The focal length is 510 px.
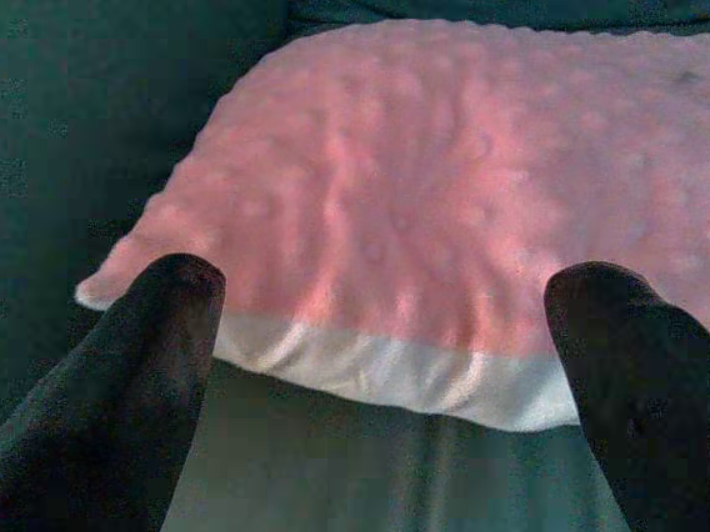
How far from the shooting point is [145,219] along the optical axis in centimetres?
15.9

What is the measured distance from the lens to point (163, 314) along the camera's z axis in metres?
0.075

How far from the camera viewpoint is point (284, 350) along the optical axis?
0.494ft

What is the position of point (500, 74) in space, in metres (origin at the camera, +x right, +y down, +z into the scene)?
(0.061, -0.080, 0.207)

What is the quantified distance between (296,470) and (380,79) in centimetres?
15.6

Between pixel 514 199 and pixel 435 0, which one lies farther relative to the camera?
pixel 435 0

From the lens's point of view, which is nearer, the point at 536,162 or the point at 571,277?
the point at 571,277

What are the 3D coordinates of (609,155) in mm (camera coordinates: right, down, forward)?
(93, -41, 183)

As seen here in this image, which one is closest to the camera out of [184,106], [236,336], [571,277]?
[571,277]

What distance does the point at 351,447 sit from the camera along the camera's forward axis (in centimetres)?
19.5

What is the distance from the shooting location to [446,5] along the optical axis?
1.432 ft

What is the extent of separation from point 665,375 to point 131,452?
0.069 meters

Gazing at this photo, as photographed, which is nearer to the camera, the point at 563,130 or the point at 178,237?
the point at 178,237

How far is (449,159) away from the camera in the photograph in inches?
7.29

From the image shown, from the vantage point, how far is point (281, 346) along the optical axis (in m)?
0.150

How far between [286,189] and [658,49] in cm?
20.4

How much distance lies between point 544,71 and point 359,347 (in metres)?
0.149

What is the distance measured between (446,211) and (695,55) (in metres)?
0.167

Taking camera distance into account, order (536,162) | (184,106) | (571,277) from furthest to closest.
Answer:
(184,106) → (536,162) → (571,277)

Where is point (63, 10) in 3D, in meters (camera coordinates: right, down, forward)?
(-0.137, -0.120, 0.231)

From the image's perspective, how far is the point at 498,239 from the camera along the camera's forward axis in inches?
6.48

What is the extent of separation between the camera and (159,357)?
70 millimetres

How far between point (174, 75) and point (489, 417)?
24.6cm
